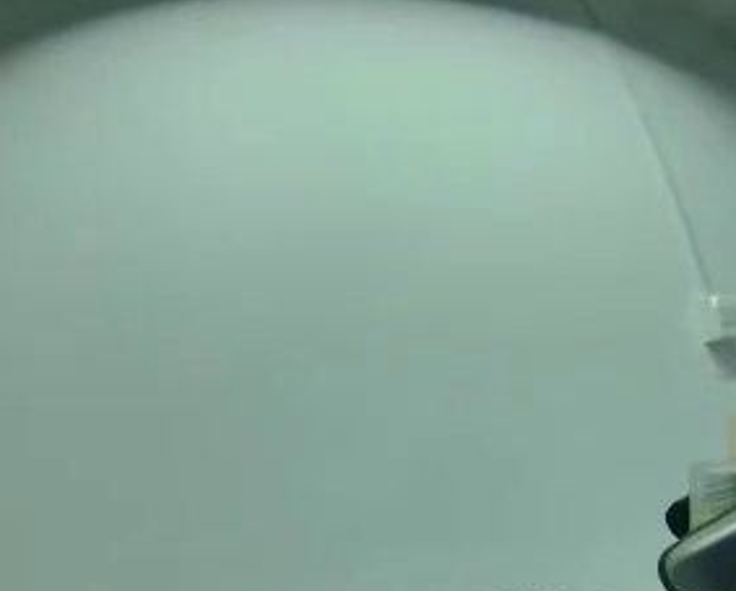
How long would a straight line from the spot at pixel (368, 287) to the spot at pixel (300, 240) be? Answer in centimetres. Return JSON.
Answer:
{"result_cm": 12}
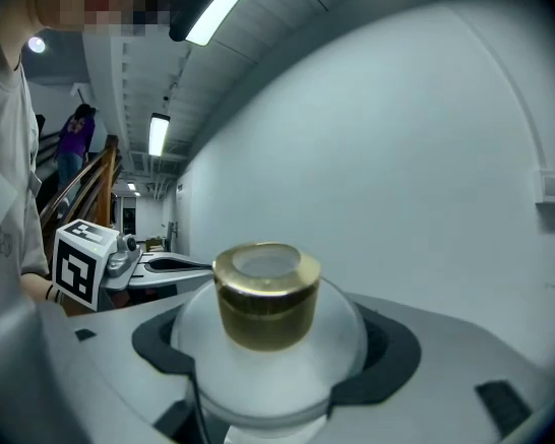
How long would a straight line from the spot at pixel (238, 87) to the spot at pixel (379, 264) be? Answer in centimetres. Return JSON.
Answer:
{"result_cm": 171}
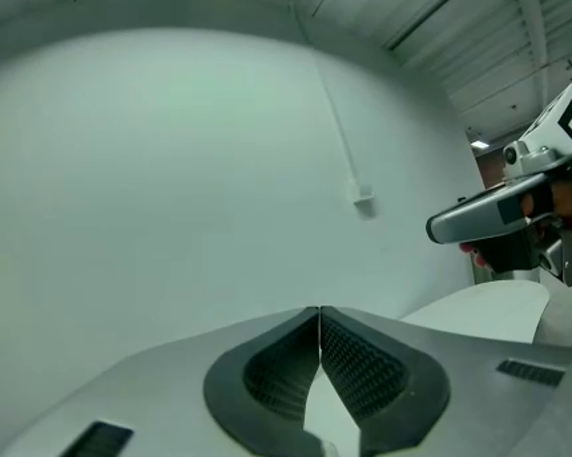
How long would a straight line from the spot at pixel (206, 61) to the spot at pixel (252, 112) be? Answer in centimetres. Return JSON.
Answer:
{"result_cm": 29}
